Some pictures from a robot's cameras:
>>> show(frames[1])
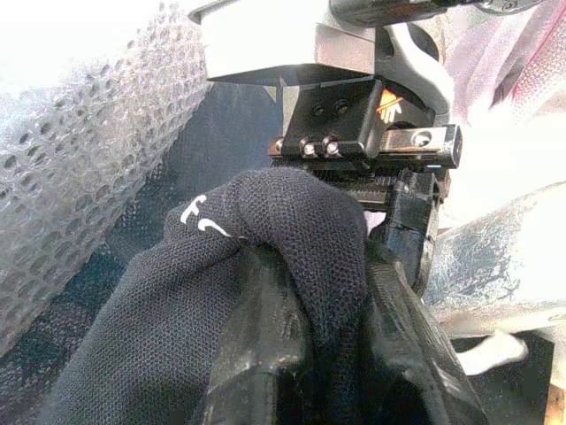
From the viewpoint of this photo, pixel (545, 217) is 0.245 m away.
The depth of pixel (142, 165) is 0.178 m.
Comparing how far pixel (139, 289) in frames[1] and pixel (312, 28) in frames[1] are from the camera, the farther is pixel (139, 289) in frames[1].
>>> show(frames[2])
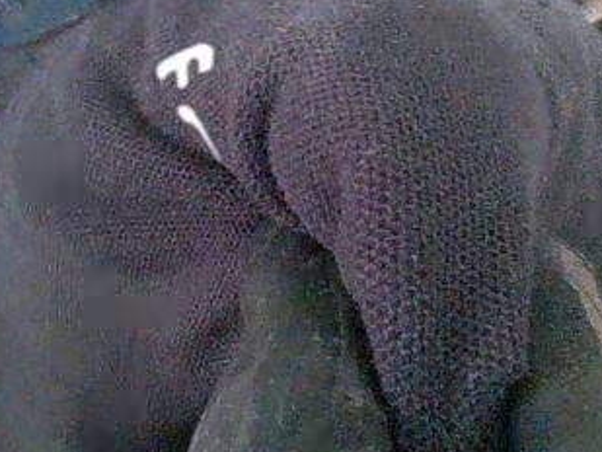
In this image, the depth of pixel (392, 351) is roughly 0.064 m.
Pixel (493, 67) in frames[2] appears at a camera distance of 0.074 m.
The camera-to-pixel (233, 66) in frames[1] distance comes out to 0.084 m.
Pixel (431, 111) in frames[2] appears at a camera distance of 0.069 m.
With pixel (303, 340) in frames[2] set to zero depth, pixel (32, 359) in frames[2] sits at 0.079 m.
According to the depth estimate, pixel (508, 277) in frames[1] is 0.238 m from the camera.
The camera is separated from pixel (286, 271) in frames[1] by 0.074 m.
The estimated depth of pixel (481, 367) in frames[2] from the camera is 0.064 m.
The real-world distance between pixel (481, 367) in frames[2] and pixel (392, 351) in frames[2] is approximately 0.007 m.
